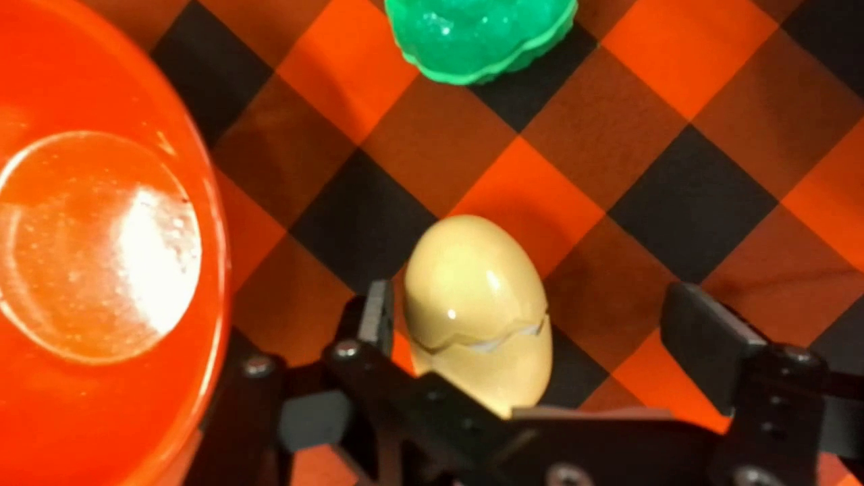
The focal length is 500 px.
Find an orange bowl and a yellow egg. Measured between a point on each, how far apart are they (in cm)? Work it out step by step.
Orange bowl: pixel (101, 433), depth ≈ 16.3 cm
Yellow egg: pixel (476, 283), depth ≈ 13.9 cm
Offset across the image ≈ 13.2 cm
Depth offset = 16.3 − 13.9 = 2.4 cm
Straight-line distance = √(offset across the image² + depth offset²) = √(13.2² + 2.4²) = 13.4 cm
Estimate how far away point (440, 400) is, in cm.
9.2
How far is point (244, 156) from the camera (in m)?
0.18
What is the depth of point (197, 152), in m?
0.12
